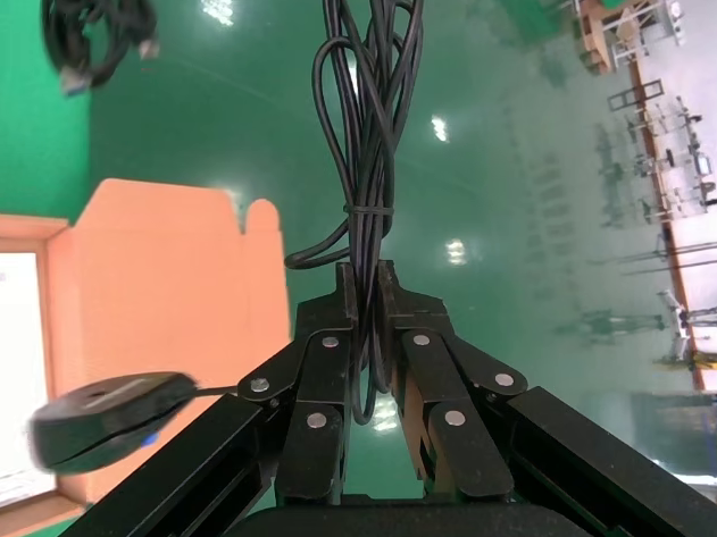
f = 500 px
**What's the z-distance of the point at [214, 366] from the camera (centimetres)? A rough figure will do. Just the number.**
47

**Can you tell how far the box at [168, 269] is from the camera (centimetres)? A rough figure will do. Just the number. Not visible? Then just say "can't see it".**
45

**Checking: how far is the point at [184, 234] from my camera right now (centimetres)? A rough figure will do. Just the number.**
47

